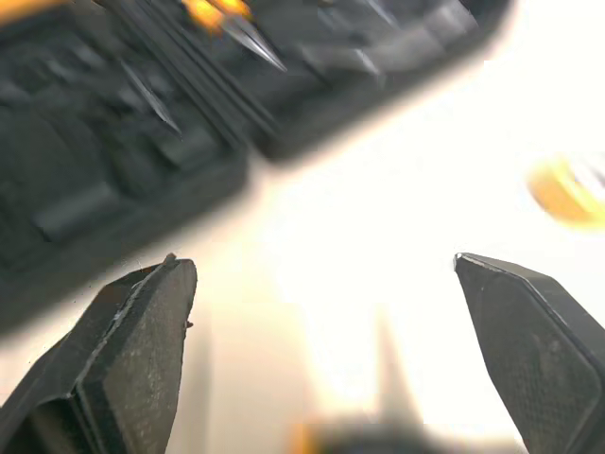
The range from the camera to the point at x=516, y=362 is 7 centimeters.
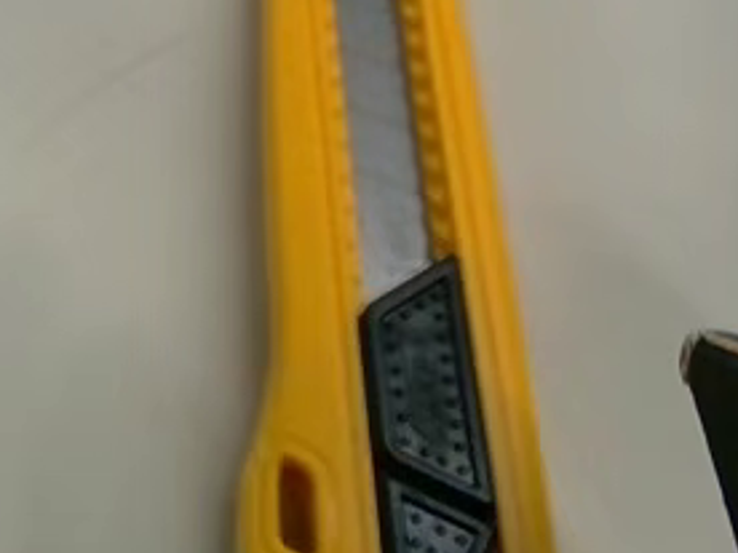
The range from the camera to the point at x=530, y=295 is 12 centimeters.
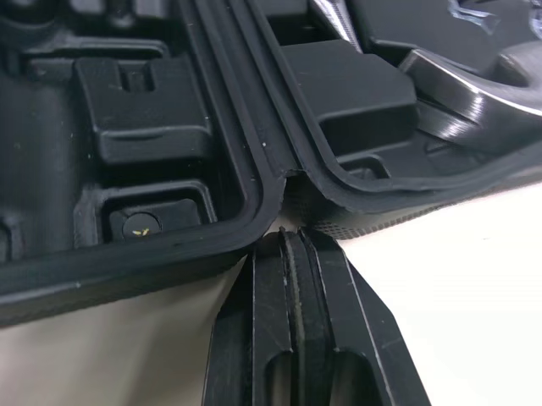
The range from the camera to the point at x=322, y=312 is 6 centimeters.
